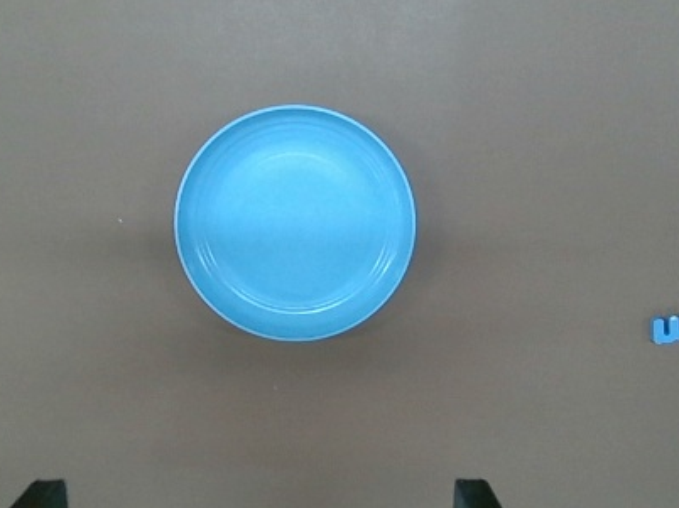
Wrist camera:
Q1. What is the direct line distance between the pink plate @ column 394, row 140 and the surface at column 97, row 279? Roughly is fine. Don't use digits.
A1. No pink plate in this image

Q2. blue plate visible? True or false?
A2. True

